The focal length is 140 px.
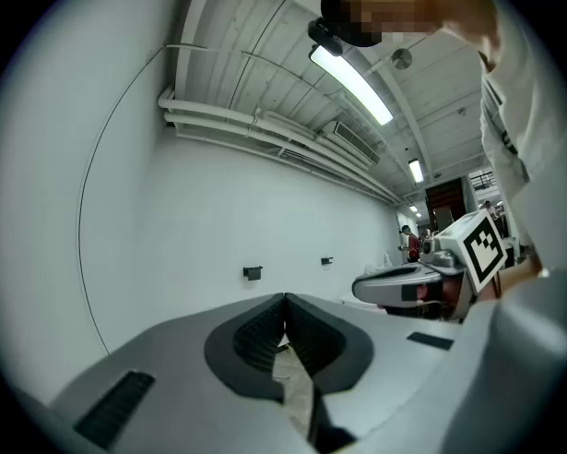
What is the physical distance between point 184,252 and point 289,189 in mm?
1486

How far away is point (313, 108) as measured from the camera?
144.6 centimetres

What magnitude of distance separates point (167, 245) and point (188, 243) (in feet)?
0.65

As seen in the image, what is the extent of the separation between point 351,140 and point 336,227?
1379 mm

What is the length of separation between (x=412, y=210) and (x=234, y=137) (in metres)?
6.92

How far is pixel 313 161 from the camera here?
2.11m

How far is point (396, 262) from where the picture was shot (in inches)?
143.87

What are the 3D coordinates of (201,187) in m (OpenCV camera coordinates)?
(-0.858, -0.409, 1.309)

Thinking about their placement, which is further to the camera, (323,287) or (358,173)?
(358,173)

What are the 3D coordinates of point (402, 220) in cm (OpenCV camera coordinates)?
(484.9, -27.0, 466.8)

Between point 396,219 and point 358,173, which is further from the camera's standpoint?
point 396,219

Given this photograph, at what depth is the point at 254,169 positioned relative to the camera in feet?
5.54

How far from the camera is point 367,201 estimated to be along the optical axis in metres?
3.17

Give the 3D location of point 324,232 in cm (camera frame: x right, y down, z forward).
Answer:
(64.1, 7.9, 210.3)

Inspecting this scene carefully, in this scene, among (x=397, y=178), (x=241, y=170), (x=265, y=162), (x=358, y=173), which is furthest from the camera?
(x=397, y=178)

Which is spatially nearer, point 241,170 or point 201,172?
point 201,172

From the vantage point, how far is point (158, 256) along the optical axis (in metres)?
0.99

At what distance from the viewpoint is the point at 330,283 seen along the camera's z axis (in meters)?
1.96

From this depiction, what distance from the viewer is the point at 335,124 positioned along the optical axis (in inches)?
58.84

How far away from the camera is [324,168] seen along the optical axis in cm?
227.6

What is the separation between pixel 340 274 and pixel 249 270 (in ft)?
5.04

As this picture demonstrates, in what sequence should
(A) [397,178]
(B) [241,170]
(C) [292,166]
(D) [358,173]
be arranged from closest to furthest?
(B) [241,170], (C) [292,166], (D) [358,173], (A) [397,178]

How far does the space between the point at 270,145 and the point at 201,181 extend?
1.16m
